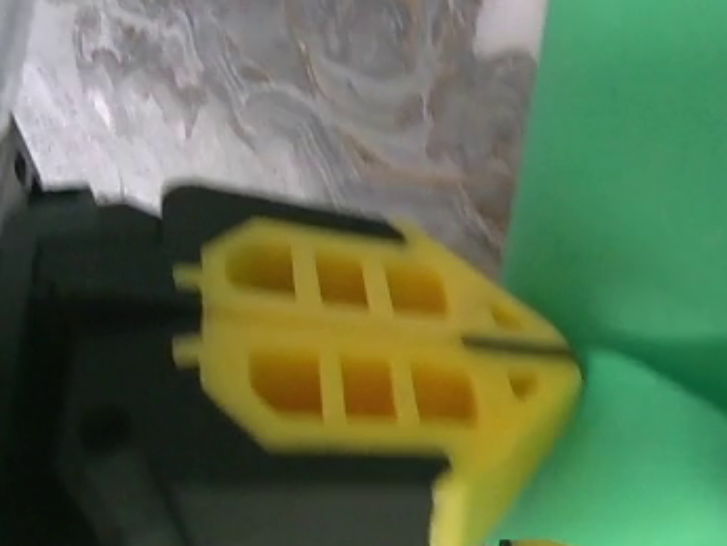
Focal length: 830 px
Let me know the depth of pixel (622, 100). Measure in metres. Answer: 0.129 meters
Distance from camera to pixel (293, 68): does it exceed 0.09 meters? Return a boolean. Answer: true
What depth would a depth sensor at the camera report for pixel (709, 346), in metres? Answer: 0.120 meters
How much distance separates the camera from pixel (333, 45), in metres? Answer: 0.192 meters
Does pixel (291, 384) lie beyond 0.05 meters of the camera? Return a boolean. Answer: true
